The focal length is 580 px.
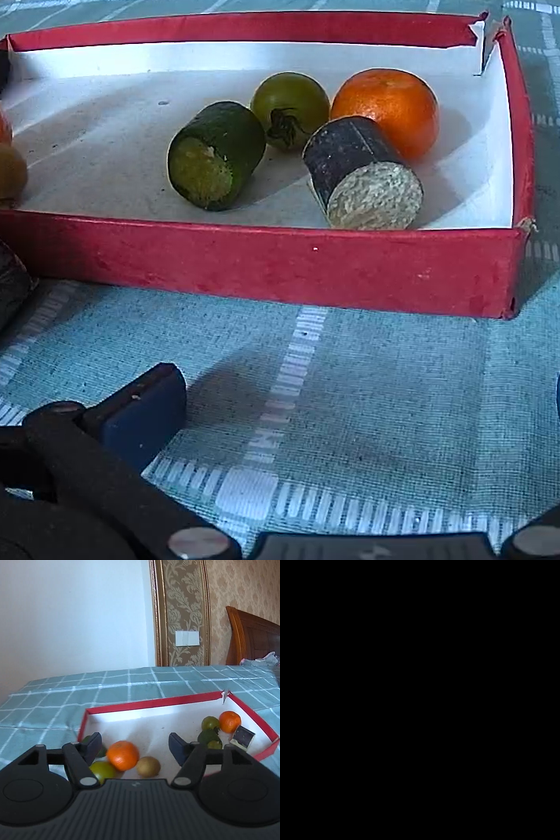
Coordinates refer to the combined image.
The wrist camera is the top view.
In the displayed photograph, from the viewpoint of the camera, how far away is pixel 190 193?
0.224 metres

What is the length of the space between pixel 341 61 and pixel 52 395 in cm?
23.3

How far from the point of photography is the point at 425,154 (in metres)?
0.242

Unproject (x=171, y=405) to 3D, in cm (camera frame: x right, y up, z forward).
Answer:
(-2.5, -2.9, 13.1)

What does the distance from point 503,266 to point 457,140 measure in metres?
0.111

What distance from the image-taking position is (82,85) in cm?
33.7

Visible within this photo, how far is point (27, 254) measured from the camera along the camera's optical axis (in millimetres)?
197

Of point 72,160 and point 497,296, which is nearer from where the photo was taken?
point 497,296

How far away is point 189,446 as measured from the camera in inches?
5.97

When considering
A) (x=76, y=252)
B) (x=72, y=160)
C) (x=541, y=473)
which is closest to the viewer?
(x=541, y=473)

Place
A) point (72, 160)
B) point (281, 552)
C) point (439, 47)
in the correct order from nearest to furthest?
1. point (281, 552)
2. point (72, 160)
3. point (439, 47)

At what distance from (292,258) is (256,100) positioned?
10.4cm

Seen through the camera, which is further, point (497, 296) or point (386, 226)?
point (386, 226)

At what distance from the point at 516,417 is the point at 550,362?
0.076 feet

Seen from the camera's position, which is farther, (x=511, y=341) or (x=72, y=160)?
(x=72, y=160)

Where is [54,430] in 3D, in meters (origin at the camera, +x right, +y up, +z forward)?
(-0.036, -0.024, 0.086)

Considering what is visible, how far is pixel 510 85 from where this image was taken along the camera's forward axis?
229mm

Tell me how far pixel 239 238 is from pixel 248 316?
3.1 centimetres

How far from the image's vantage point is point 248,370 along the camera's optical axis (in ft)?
0.557

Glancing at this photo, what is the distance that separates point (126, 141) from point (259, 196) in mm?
89

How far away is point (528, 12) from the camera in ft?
1.279

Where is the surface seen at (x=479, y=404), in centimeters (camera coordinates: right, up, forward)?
(5.3, -3.5, 15.1)

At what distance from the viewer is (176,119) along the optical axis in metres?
0.288
